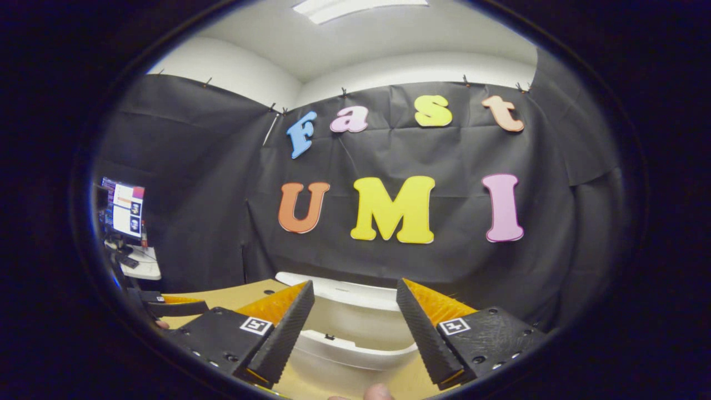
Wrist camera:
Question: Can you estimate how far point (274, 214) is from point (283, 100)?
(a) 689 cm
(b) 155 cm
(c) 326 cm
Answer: b

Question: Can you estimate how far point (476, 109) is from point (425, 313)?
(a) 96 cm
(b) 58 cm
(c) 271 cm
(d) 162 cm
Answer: a

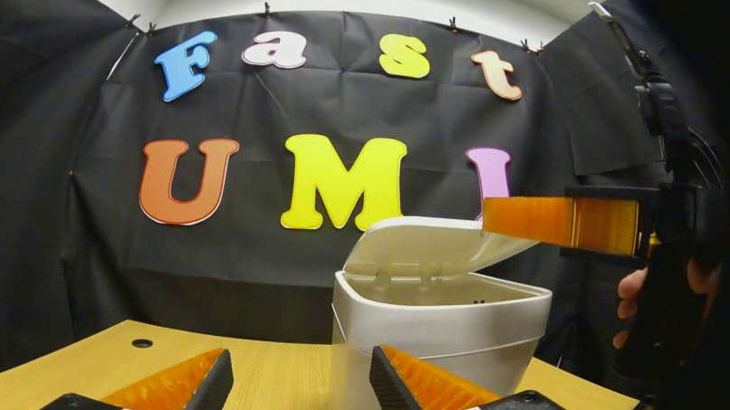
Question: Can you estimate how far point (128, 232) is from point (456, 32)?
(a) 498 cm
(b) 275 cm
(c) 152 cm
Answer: c

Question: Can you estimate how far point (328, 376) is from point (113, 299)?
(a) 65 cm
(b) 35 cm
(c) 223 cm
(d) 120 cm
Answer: a

